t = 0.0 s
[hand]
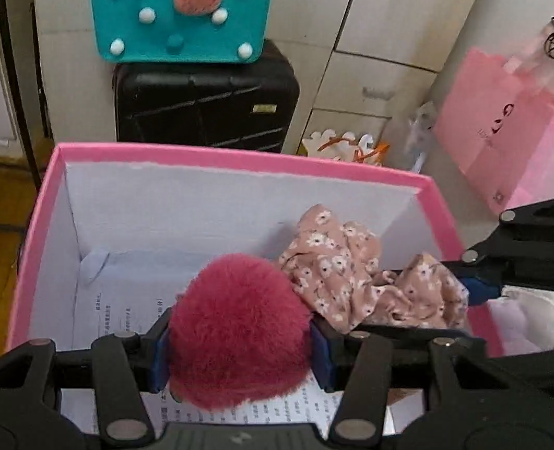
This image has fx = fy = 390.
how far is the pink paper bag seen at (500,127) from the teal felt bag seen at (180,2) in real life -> 26.0 in
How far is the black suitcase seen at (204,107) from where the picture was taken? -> 27.2 in
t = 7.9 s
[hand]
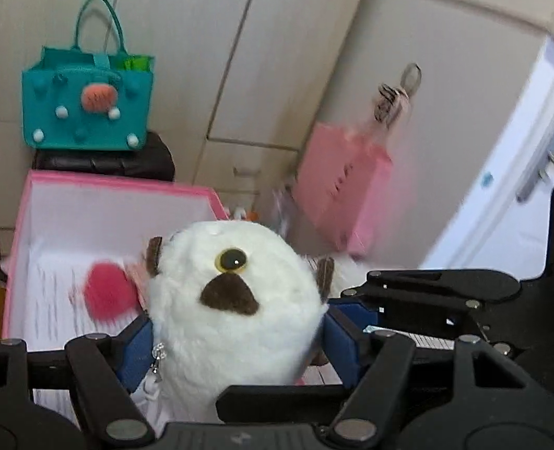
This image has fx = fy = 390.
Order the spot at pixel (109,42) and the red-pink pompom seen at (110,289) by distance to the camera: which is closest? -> the red-pink pompom seen at (110,289)
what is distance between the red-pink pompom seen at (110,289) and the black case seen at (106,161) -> 23.2 in
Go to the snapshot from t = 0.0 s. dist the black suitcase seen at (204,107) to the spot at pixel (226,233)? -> 20.6 in
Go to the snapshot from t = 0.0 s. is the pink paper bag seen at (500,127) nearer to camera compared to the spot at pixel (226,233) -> no
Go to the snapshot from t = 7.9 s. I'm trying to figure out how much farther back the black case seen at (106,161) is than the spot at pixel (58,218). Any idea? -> 18.8 in
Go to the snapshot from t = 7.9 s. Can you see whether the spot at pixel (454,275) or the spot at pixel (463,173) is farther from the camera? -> the spot at pixel (463,173)
